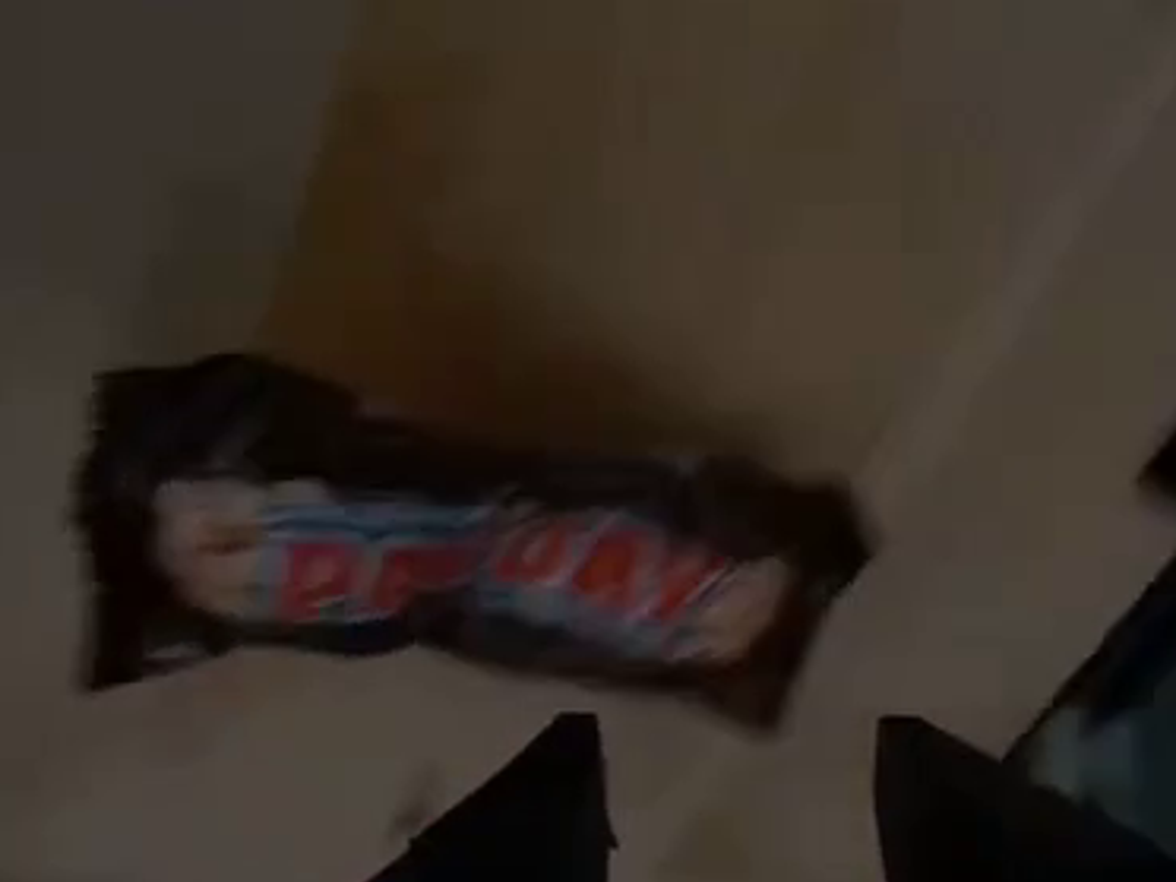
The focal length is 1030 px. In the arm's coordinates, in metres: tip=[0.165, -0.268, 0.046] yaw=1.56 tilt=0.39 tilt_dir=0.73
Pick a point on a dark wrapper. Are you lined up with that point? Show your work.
Dark wrapper: at (441, 570)
Going straight down, the gripper lands at: (659, 567)
Offset right in the picture ≈ -0.028 m
Offset up in the picture ≈ 0.004 m
Picture right, in the arm's axes = (cos(yaw), sin(yaw)) = (cos(1.56), sin(1.56)) = (0.011, 1.000)
Picture up, in the arm's axes = (-sin(yaw), cos(yaw)) = (-1.000, 0.011)
Move = offset right · picture right + offset up · picture up = -0.028 · (0.011, 1.000) + 0.004 · (-1.000, 0.011) = (-0.004, -0.028) m
New position = tip + move = (0.165, -0.268) + (-0.004, -0.028) = (0.161, -0.296) m
Distance to move = √((-0.004)² + (-0.028)²) = 0.028 m
Lined up (within 0.02 m)? 0.028 ≥ 0.02, so no
